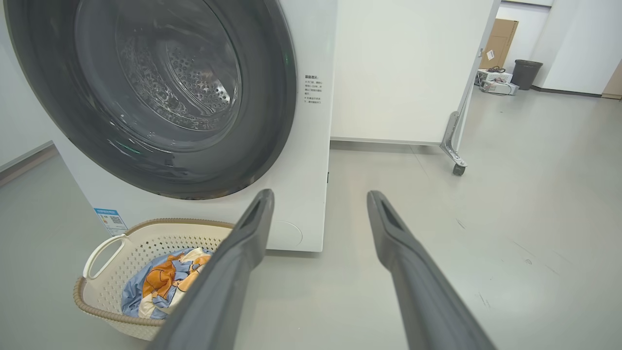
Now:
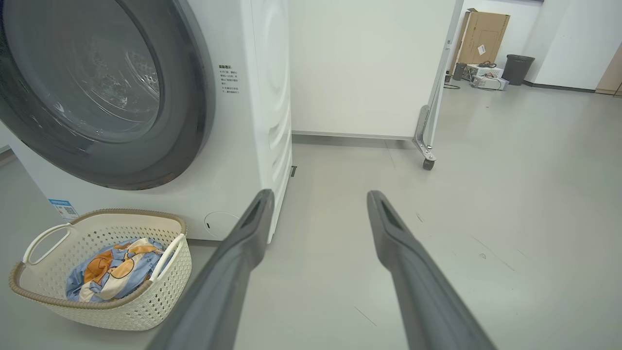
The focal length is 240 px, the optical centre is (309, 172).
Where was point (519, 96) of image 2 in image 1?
[528, 101]
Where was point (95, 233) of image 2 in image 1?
[147, 243]
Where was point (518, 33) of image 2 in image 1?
[526, 38]
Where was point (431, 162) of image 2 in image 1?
[462, 168]
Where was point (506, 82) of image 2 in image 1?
[516, 87]
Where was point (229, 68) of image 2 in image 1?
[315, 78]
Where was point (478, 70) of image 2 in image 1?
[487, 75]
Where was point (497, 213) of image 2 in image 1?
[533, 219]
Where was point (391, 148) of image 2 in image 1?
[418, 152]
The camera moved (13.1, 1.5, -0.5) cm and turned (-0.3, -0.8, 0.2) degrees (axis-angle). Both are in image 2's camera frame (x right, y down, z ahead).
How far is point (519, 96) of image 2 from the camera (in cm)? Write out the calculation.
Match in image 1: (528, 101)
Lens distortion: too large to triangulate
Estimated depth ≈ 188.2 cm
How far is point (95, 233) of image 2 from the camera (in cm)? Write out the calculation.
Match in image 1: (147, 243)
Lens distortion: too large to triangulate
Estimated depth ≈ 49.5 cm
